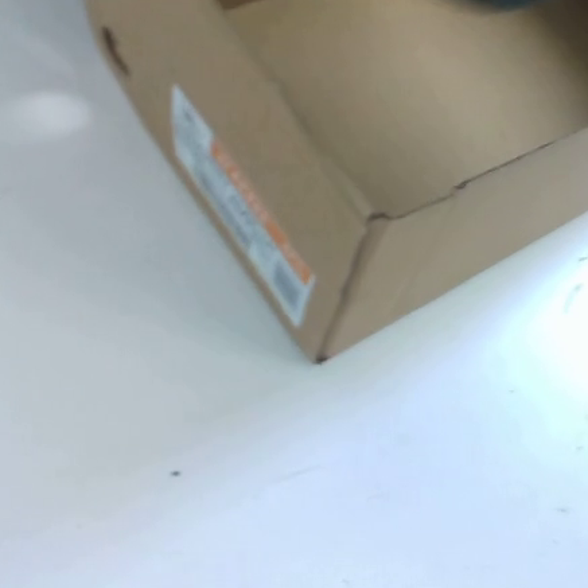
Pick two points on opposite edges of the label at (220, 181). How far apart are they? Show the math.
Real span ~ 10.8 cm
Edge pixels: (171, 111), (308, 306)
Apparent span = sqrt((308 - 171)**2 + (306 - 111)**2) = 238 px
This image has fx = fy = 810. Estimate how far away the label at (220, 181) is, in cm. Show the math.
Depth = focal length * real span / apparent span = 810 * 10.8 / 238 = 36.8 cm
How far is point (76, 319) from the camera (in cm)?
36.7
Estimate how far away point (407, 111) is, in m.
0.463
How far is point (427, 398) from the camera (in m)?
0.390
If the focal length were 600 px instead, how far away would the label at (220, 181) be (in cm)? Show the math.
Depth = focal length * real span / apparent span = 600 * 10.8 / 238 = 27.2 cm
